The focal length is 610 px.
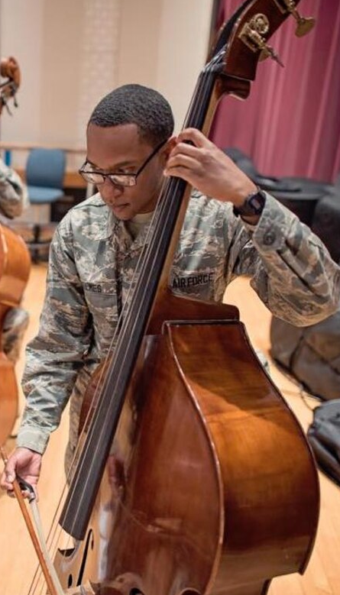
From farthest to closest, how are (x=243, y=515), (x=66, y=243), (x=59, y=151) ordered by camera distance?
(x=59, y=151), (x=66, y=243), (x=243, y=515)

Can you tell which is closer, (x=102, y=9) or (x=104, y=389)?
(x=104, y=389)

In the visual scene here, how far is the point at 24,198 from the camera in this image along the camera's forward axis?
7.73ft

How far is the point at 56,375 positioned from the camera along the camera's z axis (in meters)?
1.16

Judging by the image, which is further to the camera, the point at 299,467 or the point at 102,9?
the point at 102,9

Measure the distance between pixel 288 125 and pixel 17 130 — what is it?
2.26m

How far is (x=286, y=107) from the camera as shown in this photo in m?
4.71

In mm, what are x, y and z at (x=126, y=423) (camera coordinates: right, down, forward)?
(-66, 191, 918)

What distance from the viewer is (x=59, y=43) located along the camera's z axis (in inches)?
194

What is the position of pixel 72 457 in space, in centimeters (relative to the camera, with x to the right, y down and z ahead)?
(-20, 33, 126)

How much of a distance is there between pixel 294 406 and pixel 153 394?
2.09 m

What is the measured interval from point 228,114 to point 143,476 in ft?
14.9

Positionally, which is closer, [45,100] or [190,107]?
[190,107]

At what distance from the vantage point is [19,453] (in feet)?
3.60

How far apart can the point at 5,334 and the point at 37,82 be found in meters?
3.34

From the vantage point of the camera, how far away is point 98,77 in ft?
16.5

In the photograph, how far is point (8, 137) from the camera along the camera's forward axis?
5.17 metres

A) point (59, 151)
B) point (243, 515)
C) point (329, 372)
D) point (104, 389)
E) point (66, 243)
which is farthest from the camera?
point (59, 151)

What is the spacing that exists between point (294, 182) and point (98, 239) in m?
3.60

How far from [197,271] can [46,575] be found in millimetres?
537

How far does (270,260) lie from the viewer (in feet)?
2.62

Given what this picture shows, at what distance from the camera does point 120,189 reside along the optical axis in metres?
0.96

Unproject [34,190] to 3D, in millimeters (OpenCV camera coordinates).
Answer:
(-1023, -805, 4555)
